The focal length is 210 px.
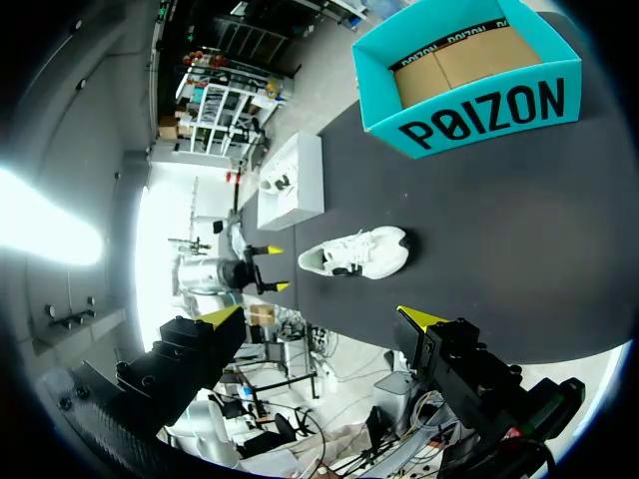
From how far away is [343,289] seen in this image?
586 mm

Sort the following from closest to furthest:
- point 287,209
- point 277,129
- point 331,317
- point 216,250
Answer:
point 331,317, point 287,209, point 277,129, point 216,250

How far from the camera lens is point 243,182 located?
485.8cm

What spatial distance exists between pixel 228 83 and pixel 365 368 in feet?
13.475

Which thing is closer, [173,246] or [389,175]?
[389,175]

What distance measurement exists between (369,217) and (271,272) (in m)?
0.684

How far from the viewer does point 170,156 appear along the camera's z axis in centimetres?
402.9

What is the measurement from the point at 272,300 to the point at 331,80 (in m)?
2.454

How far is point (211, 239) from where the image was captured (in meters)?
4.186

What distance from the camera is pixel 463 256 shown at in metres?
0.319

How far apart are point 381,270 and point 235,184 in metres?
5.336

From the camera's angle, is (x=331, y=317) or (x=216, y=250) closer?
(x=331, y=317)

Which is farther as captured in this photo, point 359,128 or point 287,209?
point 287,209

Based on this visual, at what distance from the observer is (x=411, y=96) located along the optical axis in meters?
0.389

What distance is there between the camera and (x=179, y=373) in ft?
0.159

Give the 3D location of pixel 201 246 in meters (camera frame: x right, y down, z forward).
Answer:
(-1.046, 0.103, 1.635)

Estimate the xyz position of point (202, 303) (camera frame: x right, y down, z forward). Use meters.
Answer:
(-0.387, 0.223, 0.584)

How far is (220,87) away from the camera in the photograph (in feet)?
8.070

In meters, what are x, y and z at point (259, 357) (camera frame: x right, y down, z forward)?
(-0.696, 1.374, 2.012)

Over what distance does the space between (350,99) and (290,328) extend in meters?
2.517

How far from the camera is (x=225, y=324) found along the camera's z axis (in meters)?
0.089

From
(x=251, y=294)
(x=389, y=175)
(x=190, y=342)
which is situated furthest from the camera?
(x=251, y=294)

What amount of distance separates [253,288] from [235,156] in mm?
4673
